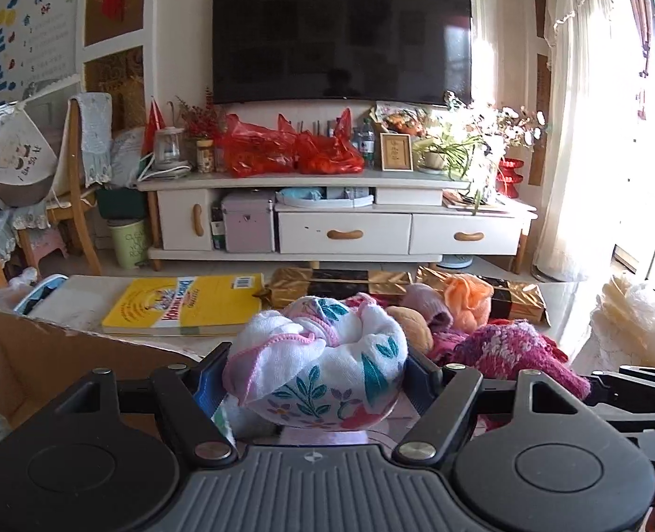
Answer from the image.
Q: Please determine whether the spot at (272, 67) is closer to the camera than the white floral sock roll seen at (321, 369).
A: no
Q: Taking depth into account, what's the distance between the open cardboard box seen at (30, 360) and the yellow book seen at (185, 304)?
A: 0.26 m
Q: What depth would a depth sensor at the camera report for the yellow book seen at (185, 304)?
A: 0.49 m
Q: Would the open cardboard box seen at (30, 360) be farther from the viewpoint than the TV cabinet seen at (344, 228)?
A: no
